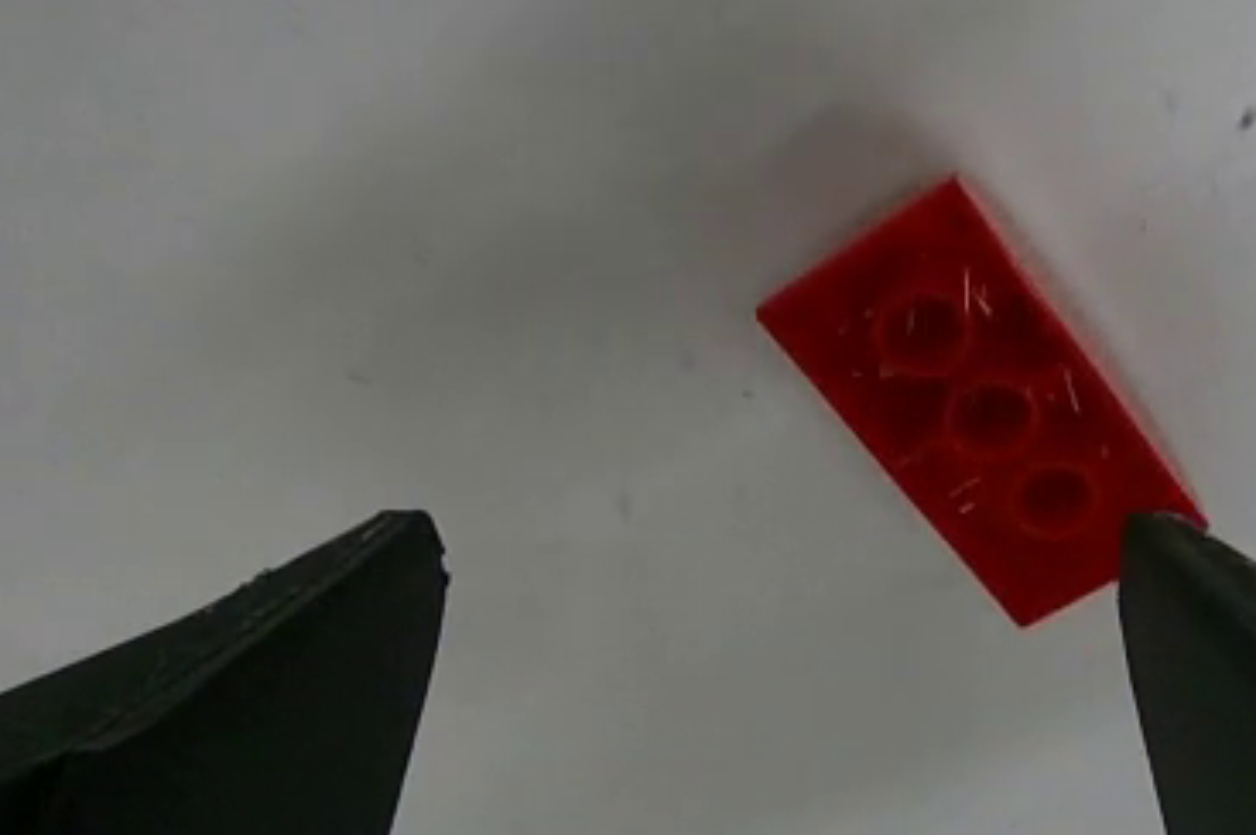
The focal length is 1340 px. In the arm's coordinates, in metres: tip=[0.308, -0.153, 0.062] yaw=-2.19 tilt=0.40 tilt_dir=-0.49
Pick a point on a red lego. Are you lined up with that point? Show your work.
Red lego: pixel (922, 326)
Spot straight below the gripper: (799, 343)
Gap right in the picture ~ 0.017 m
Gap up in the picture ~ 0.013 m
Picture right, in the arm's axes = (cos(yaw), sin(yaw)) = (cos(-2.19), sin(-2.19)) = (-0.580, -0.814)
Picture up, in the arm's axes = (-sin(yaw), cos(yaw)) = (0.814, -0.580)
Move = gap right * picture right + gap up * picture up = 0.017 * (-0.580, -0.814) + 0.013 * (0.814, -0.580) = (0.001, -0.021) m
New position = tip + move = (0.308, -0.153) + (0.001, -0.021) = (0.309, -0.174) m
Length of the move = sqrt(0.001**2 + (-0.021)**2) = 0.021 m
Lined up (within 0.02 m)? 0.021 >= 0.02, so no
